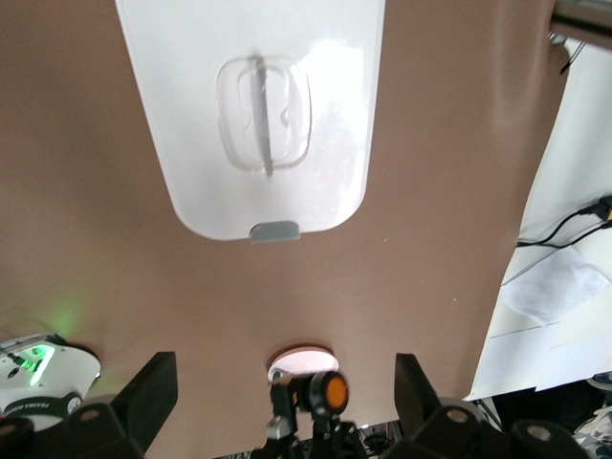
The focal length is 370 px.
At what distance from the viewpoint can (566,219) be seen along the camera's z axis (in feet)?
2.575

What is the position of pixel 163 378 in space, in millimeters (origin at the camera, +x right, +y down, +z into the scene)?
(-54, 54, 137)

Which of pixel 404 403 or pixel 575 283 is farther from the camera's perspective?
pixel 575 283

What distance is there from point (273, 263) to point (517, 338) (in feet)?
2.627

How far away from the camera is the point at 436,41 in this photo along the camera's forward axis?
51.3cm

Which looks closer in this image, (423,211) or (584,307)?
(423,211)

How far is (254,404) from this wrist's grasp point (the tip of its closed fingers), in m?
1.024

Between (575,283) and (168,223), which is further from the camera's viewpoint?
(575,283)

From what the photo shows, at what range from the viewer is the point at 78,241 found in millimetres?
633

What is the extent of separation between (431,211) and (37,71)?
65.0 cm

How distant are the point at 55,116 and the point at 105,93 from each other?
7.9cm

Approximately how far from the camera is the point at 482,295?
2.993ft

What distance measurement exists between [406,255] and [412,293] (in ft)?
0.425

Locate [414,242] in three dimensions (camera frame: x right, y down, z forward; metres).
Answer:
(0.215, 0.018, 0.756)

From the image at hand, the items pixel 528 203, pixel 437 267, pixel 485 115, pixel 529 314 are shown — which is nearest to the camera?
pixel 485 115

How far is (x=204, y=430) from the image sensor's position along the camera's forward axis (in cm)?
113.2

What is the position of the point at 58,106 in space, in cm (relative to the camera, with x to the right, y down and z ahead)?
(-33.6, -17.1, 49.3)

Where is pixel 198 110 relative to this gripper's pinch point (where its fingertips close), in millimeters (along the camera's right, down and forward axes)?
(-102, -187, 211)

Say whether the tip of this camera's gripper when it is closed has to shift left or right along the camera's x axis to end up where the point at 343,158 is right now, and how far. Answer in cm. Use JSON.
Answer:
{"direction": "right", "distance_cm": 5.1}

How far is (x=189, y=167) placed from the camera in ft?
1.357

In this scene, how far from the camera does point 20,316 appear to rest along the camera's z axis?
719 millimetres

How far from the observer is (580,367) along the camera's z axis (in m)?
1.277

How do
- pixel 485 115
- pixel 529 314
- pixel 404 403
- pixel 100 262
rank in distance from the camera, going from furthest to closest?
pixel 529 314, pixel 100 262, pixel 485 115, pixel 404 403

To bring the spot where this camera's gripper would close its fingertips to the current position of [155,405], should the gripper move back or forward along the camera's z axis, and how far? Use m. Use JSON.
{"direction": "back", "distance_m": 0.034}

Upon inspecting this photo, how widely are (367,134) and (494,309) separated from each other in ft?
2.462

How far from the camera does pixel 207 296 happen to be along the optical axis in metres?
0.767

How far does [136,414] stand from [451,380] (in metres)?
1.242
